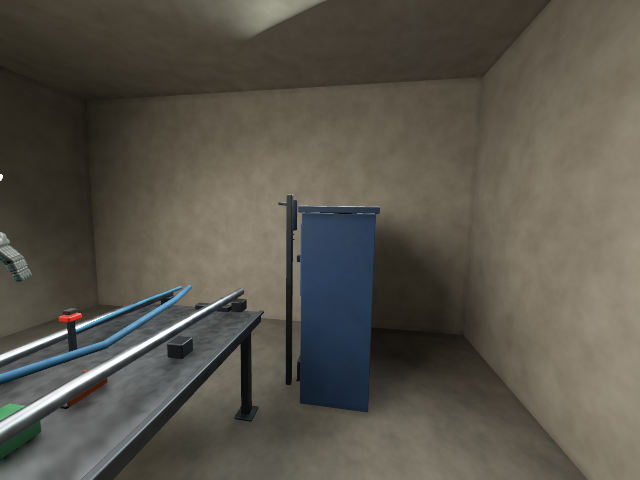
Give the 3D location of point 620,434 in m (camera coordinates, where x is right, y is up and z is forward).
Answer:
(1.577, -1.021, 1.338)

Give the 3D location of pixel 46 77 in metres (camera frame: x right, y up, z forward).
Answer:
(-3.458, 2.055, 3.224)

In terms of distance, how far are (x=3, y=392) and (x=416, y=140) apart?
381.9cm

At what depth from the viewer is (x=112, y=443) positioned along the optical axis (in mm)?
833

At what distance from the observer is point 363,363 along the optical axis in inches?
77.21

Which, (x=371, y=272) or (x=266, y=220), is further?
(x=266, y=220)

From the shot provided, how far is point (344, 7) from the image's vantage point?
2.053 m

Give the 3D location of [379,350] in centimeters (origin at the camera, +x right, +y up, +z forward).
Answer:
(68.2, -126.7, 292.3)

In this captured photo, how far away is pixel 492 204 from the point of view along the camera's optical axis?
8.915ft

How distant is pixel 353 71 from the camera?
2963 mm

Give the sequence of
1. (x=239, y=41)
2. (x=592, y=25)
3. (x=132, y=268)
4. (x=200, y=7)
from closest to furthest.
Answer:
(x=592, y=25) → (x=200, y=7) → (x=239, y=41) → (x=132, y=268)

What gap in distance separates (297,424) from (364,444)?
0.491m

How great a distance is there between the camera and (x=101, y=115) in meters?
3.870

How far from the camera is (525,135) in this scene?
220.4 centimetres

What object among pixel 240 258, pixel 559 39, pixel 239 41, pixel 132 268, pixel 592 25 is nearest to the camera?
pixel 592 25

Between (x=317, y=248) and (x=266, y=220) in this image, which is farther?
(x=266, y=220)

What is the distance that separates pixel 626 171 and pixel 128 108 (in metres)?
5.336

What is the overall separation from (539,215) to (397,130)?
187.3 centimetres

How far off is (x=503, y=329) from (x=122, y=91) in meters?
5.498

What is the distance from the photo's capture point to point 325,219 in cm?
190.2

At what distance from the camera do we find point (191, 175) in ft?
12.248

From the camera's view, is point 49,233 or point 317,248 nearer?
point 317,248

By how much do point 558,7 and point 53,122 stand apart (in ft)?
18.574
